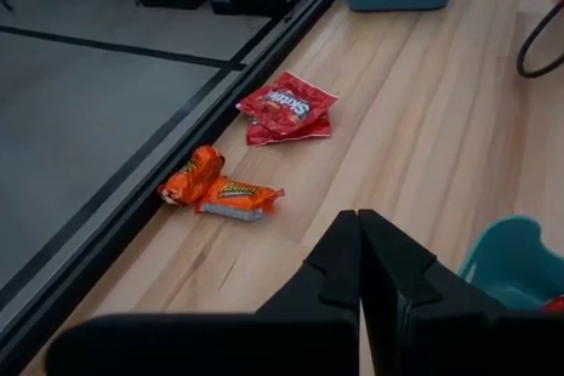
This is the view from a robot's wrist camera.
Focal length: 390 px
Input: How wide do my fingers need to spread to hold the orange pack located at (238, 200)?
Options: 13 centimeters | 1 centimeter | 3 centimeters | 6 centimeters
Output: 3 centimeters
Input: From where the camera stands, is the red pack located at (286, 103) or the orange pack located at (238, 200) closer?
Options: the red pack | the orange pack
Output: the orange pack
